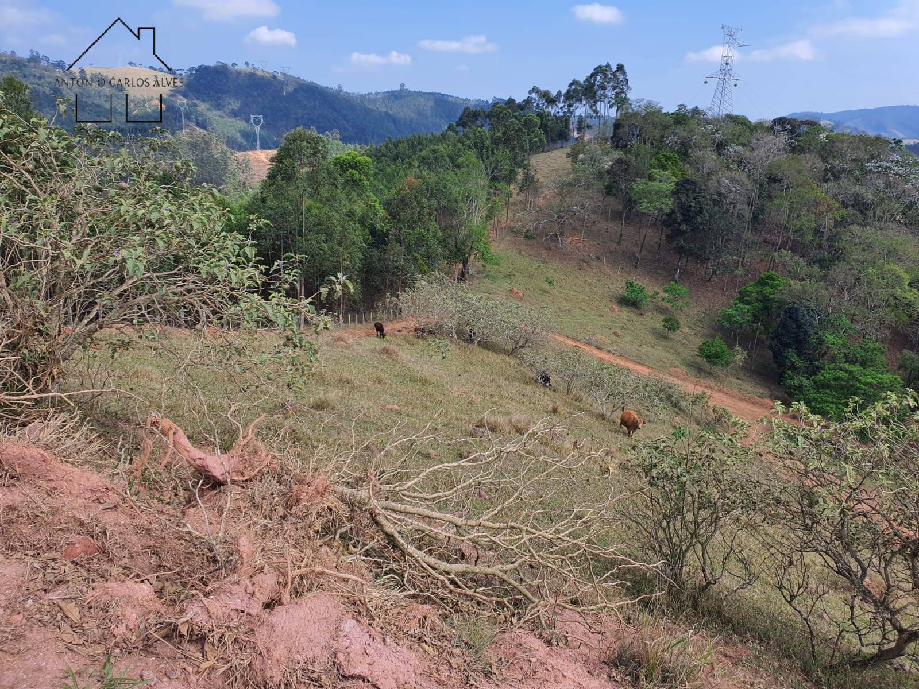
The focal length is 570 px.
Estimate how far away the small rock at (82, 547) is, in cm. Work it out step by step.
Edge pixels: (62, 555), (97, 547)
Real span ≈ 22.3 cm
Span in pixels = √((97 − 62)² + (555 − 547)²) = 36 px
Distance = focal length × real span ÷ span in pixels = 570 × 22.3 ÷ 36 = 353.1 cm
